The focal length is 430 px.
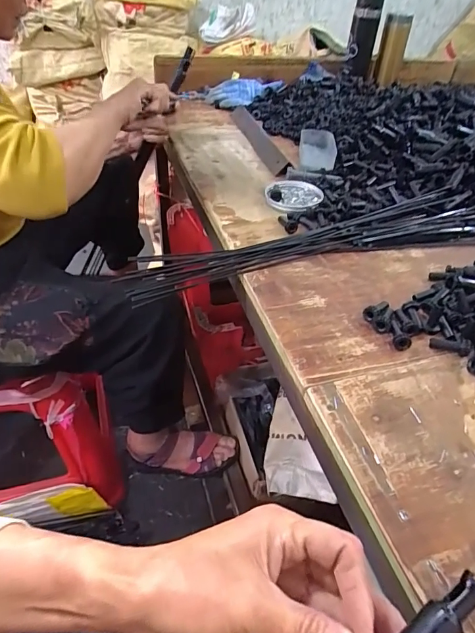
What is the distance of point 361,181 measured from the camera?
28.23 inches

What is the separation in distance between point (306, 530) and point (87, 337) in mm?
524

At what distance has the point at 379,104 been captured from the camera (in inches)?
34.66

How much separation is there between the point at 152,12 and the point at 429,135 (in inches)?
65.92

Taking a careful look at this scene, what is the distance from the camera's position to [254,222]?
0.630 m

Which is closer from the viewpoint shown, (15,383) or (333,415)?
(333,415)

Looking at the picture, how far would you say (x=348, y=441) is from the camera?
37.4 centimetres

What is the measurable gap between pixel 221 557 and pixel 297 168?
660mm

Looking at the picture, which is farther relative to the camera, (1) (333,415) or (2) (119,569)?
(1) (333,415)

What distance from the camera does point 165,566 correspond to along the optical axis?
0.744 feet

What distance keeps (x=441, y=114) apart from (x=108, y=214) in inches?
28.58

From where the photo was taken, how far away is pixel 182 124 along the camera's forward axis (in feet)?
2.964

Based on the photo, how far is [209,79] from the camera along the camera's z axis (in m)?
1.065

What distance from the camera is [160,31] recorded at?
1.909 meters

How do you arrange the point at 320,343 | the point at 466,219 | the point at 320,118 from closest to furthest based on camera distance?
the point at 320,343 < the point at 466,219 < the point at 320,118

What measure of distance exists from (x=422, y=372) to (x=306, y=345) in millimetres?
117

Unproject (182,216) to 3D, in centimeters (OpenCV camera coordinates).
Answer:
(-13.5, -24.6, 106.8)

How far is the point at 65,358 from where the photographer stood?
0.689 meters

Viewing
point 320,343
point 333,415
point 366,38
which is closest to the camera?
point 333,415

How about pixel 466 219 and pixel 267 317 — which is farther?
pixel 466 219

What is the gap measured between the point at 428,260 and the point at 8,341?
24.19 inches

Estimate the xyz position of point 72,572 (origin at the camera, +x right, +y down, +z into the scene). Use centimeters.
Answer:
(-9.1, 14.0, 23.8)

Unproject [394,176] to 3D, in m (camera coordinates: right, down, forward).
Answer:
(0.257, -0.229, 0.711)
